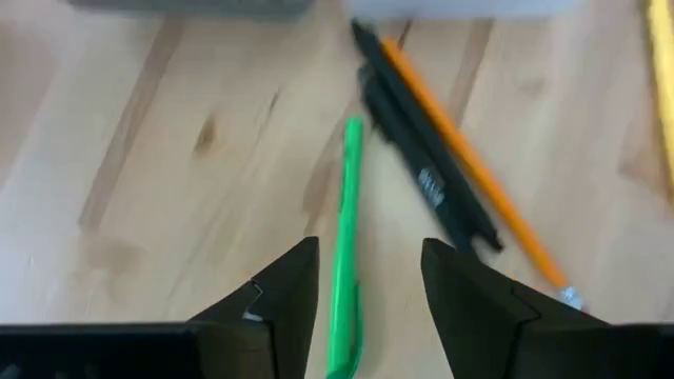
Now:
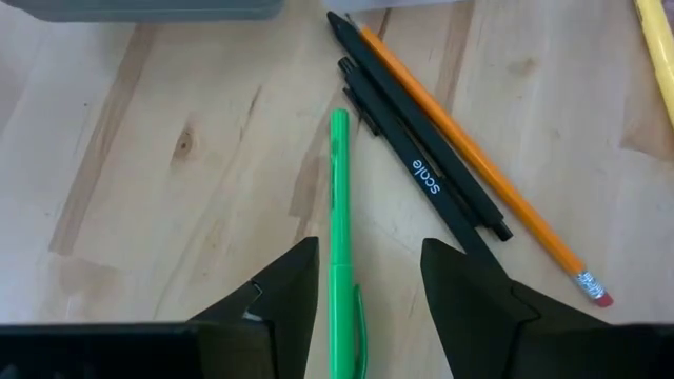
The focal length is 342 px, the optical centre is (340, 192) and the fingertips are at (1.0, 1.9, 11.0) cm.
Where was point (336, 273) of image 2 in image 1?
[339, 270]
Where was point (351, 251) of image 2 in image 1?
[354, 251]
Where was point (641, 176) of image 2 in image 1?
[634, 202]
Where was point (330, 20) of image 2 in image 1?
[353, 28]
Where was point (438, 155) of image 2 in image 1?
[443, 167]
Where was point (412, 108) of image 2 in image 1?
[423, 122]
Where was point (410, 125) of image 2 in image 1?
[420, 137]
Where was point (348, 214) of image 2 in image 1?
[354, 217]
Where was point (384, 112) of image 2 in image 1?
[397, 122]
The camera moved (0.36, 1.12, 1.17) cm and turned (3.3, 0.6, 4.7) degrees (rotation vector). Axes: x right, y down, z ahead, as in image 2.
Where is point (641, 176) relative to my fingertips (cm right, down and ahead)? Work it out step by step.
In image 1: (634, 202)
Lens distortion: small
Corrected for the turn = (634, 202) rotated by (-3.3, -0.6, -4.7) degrees = (629, 198)
Disparity in y = 198 - 176 = 22 px
Pixels from centre = 198 - 192 = 6 px
Depth = (focal length · move down - pixels from centre · move ahead) / disparity = (342 · 1.12 - 6 · 1.17) / 22 = (383.04 - 7.02) / 22 = 376.02 / 22 = 17.1 cm
Right of the camera ≈ 15.3 cm
Down from the camera ≈ -0.8 cm
Offset = (right, down, depth) - fingertips = (15.3, -0.8, 17.1) - (1.0, 1.9, 11.0) = (14.3, -2.7, 6.1) cm
Would closing now pinch that exact spot? no
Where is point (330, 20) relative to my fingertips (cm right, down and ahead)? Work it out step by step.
In image 1: (353, 28)
Lens distortion: small
Corrected for the turn = (353, 28) rotated by (-3.3, -0.6, -4.7) degrees = (337, 51)
Disparity in y = 51 - 20 = 31 px
Pixels from centre = 51 - 192 = -141 px
Depth = (focal length · move down - pixels from centre · move ahead) / disparity = (342 · 1.12 - (-141) · 1.17) / 31 = (383.04 - (-164.97)) / 31 = 548.01 / 31 = 17.7 cm
Right of the camera = (x - centre x) · depth / focal length = (330 - 340) · 17.7 / 342 = -0.5 cm
Down from the camera = (y - centre y) · depth / focal length = (20 - 192) · 17.7 / 342 = -8.9 cm
Offset = (right, down, depth) - fingertips = (-0.5, -8.9, 17.7) - (1.0, 1.9, 11.0) = (-1.5, -10.8, 6.7) cm
Would closing now pinch that exact spot? no
